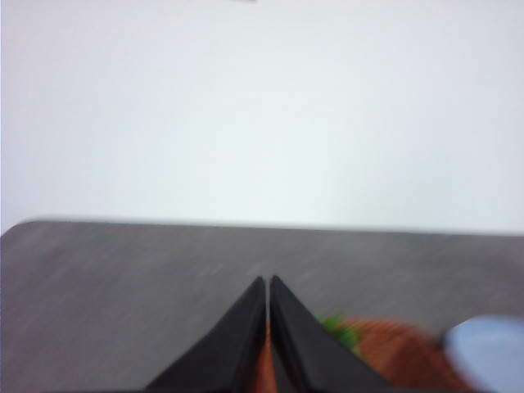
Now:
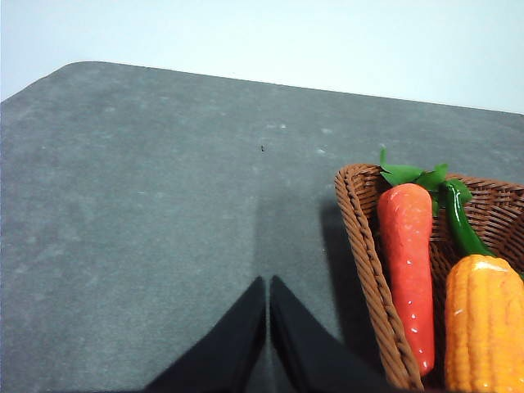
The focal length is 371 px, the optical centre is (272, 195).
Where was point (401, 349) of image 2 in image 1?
out of view
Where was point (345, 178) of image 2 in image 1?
hidden
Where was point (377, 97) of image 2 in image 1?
[296, 226]
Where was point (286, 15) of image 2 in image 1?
[212, 171]
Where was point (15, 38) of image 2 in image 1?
out of view
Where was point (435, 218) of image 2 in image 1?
hidden
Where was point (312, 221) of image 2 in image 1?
hidden
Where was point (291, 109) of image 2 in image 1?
[221, 250]
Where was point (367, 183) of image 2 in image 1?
hidden
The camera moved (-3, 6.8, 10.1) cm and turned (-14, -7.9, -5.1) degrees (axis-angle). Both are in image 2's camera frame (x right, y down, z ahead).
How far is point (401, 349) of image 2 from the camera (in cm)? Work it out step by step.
Same point in image 1: out of view, so can't triangulate
Depth by eye ~ 17.5 cm
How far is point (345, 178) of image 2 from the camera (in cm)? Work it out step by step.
Same point in image 1: hidden, so can't triangulate
Depth by eye ~ 30.5 cm
